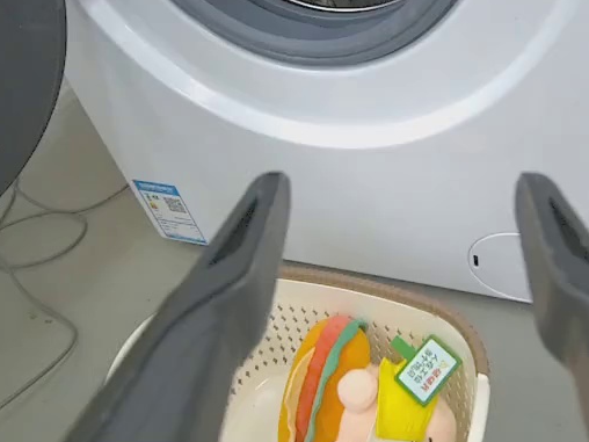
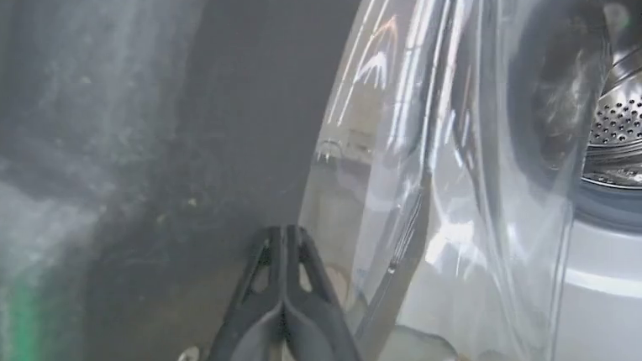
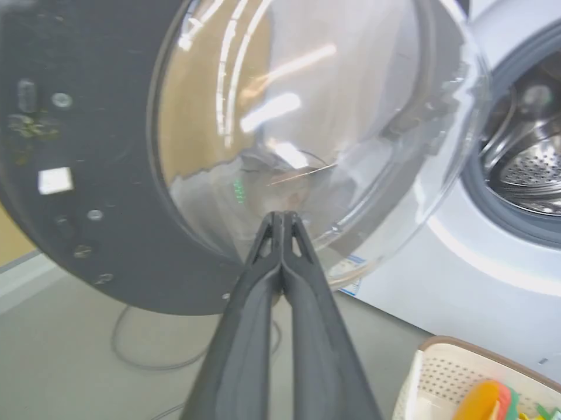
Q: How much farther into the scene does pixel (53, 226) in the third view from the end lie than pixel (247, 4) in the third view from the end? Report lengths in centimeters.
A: 44.1 cm
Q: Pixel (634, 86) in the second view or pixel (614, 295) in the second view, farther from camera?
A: pixel (634, 86) in the second view
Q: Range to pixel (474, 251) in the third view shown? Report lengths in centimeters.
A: 49.6 cm
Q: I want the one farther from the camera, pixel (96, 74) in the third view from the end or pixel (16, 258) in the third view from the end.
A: pixel (16, 258) in the third view from the end
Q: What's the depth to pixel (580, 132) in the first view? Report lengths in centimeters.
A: 42.0 cm
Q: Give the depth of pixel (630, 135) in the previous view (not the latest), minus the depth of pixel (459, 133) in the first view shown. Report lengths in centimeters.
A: 25.8 cm
